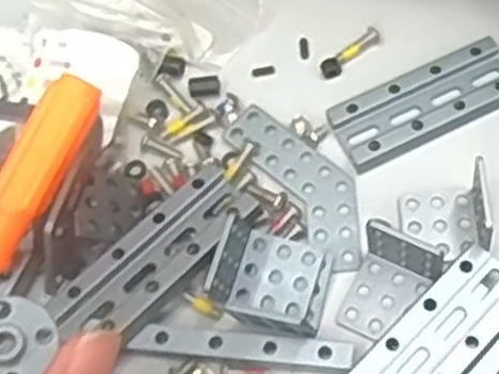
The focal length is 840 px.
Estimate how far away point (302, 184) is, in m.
0.270
